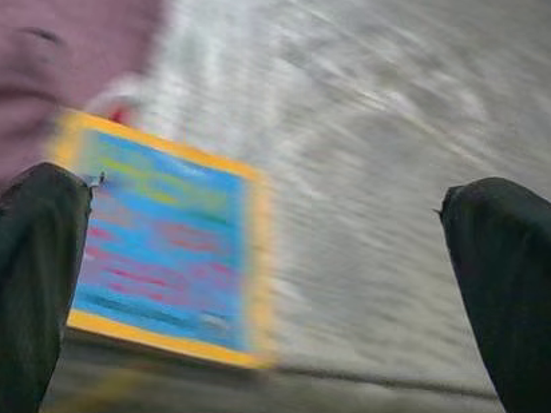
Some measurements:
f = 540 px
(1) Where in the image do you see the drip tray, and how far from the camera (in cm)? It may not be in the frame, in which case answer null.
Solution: null
